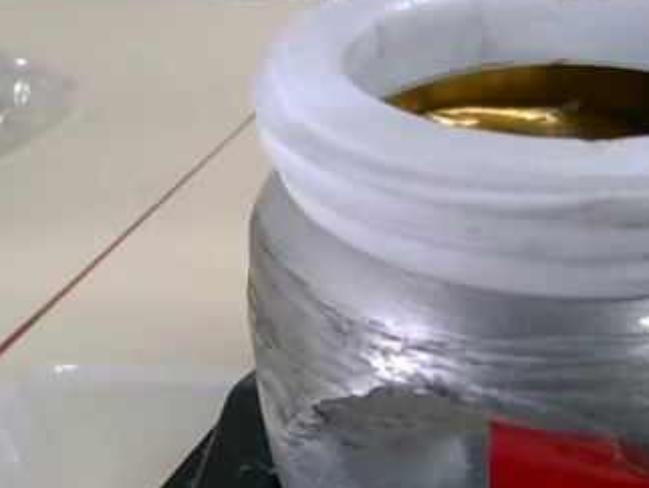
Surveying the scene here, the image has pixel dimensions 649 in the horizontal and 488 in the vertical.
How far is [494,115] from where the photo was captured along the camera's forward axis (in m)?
0.072

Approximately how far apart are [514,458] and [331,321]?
0.62 inches

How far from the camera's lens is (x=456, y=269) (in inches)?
1.96

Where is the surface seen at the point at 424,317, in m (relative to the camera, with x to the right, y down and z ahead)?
(0.007, 0.005, 0.052)

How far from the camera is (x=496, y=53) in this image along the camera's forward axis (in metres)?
0.070

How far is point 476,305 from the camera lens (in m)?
0.051

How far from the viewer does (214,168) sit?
407mm

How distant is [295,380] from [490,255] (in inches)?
0.74

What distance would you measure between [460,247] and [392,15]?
0.026 meters

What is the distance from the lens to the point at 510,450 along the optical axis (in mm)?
52

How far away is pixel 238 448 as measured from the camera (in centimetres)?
7.1

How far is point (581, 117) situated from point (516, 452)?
3.4 centimetres

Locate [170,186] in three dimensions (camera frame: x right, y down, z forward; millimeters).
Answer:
(-71, -27, 394)

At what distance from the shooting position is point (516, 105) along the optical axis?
0.072 metres

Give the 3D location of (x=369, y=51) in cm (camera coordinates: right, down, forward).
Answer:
(0.4, -1.5, 6.5)

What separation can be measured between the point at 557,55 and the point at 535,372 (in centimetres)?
3.2

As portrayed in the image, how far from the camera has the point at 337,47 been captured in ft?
0.204
